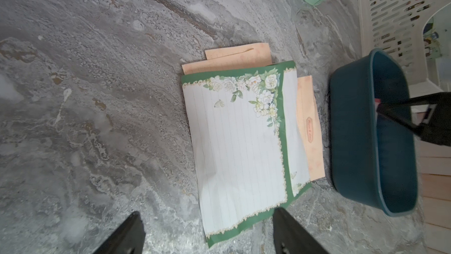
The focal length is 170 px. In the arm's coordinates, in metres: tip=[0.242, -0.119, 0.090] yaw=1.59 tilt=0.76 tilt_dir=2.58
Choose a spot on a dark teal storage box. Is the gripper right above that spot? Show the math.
Dark teal storage box: at (373, 157)
Going straight down, the gripper lands at: (170, 186)
Offset right in the image ~ 0.267 m
Offset up in the image ~ 0.023 m
Image right, in the arm's axes = (cos(yaw), sin(yaw)) = (cos(1.59), sin(1.59)) = (-0.019, 1.000)
Image up, in the arm's axes = (-sin(yaw), cos(yaw)) = (-1.000, -0.019)
Move = offset right * image right + offset up * image up = 0.267 * (-0.019, 1.000) + 0.023 * (-1.000, -0.019) = (-0.028, 0.267) m
Target = tip + move = (0.242, -0.119) + (-0.028, 0.267) = (0.214, 0.148) m
Distance to move = sqrt((-0.028)**2 + 0.267**2) = 0.268 m
Lined up (within 0.02 m)? 0.268 >= 0.02, so no
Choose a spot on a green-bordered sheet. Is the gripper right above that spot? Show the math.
Green-bordered sheet: at (248, 148)
Going straight down, the gripper lands at: (170, 186)
Offset right in the image ~ 0.083 m
Offset up in the image ~ 0.033 m
Image right, in the arm's axes = (cos(yaw), sin(yaw)) = (cos(1.59), sin(1.59)) = (-0.019, 1.000)
Image up, in the arm's axes = (-sin(yaw), cos(yaw)) = (-1.000, -0.019)
Move = offset right * image right + offset up * image up = 0.083 * (-0.019, 1.000) + 0.033 * (-1.000, -0.019) = (-0.035, 0.082) m
Target = tip + move = (0.242, -0.119) + (-0.035, 0.082) = (0.207, -0.037) m
Distance to move = sqrt((-0.035)**2 + 0.082**2) = 0.089 m
Lined up (within 0.02 m)? 0.089 >= 0.02, so no
